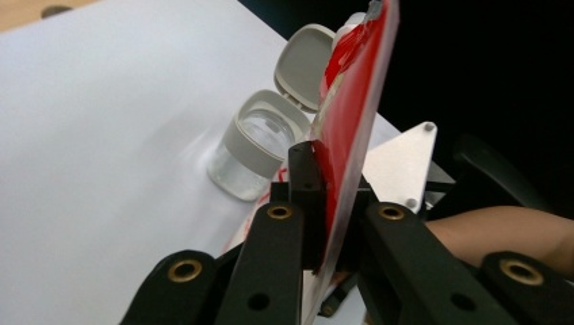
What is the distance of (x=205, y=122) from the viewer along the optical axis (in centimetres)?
37.1

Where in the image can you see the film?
(352, 114)

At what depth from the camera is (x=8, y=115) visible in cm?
27.3

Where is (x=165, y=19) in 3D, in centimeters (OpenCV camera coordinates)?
(-17.6, -20.8, 42.4)

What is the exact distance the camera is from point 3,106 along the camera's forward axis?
275mm

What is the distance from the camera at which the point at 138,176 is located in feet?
0.990

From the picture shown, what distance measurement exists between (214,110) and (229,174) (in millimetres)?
118

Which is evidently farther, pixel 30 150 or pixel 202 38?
pixel 202 38

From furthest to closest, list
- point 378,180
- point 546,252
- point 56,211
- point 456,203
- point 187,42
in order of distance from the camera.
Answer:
point 456,203, point 187,42, point 546,252, point 56,211, point 378,180

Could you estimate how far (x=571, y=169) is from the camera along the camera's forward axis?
39.97 inches

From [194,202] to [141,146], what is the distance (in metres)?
0.084

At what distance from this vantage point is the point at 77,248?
0.816ft

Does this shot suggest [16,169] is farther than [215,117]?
No

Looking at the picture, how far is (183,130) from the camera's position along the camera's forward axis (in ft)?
1.154

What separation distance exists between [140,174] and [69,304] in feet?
0.411

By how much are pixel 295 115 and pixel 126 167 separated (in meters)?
0.183

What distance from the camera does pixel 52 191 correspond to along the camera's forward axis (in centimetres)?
26.0

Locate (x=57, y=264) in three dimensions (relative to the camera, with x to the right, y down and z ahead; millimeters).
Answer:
(-187, 83, 237)
